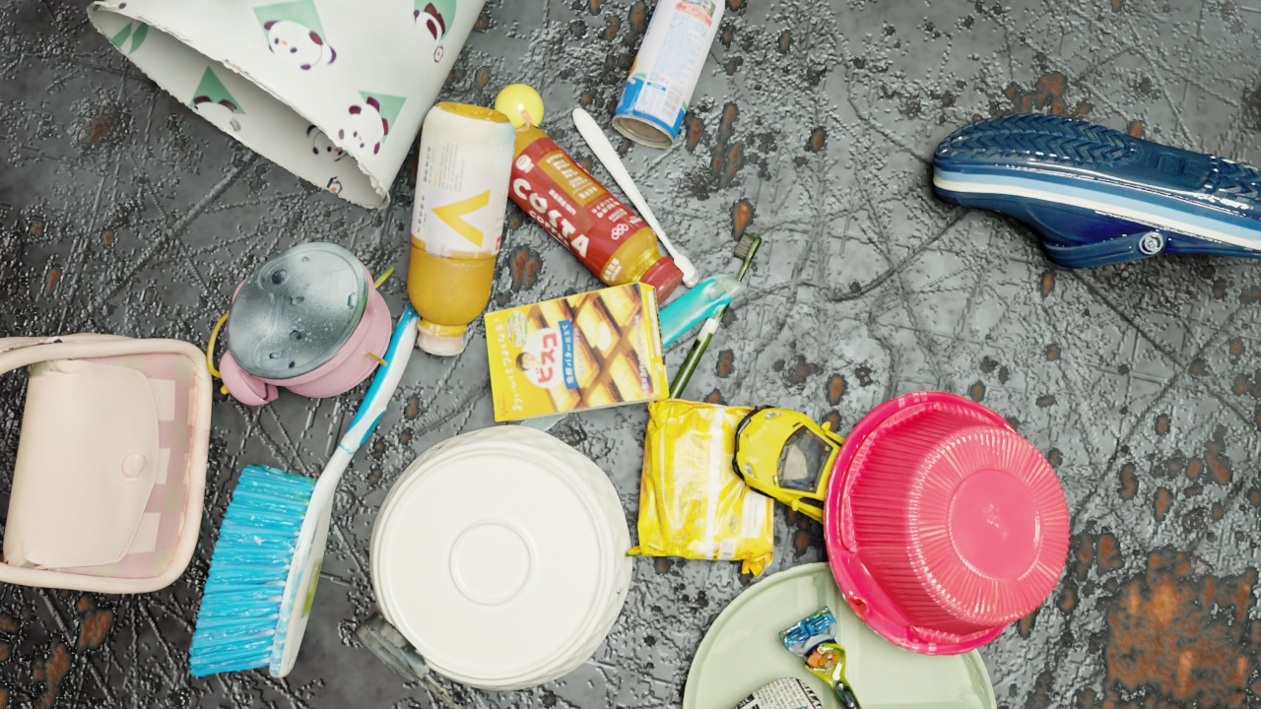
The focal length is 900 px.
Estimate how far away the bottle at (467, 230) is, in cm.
68.9
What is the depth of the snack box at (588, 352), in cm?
69.1
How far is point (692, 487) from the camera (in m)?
0.666
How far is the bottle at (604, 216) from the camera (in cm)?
71.4
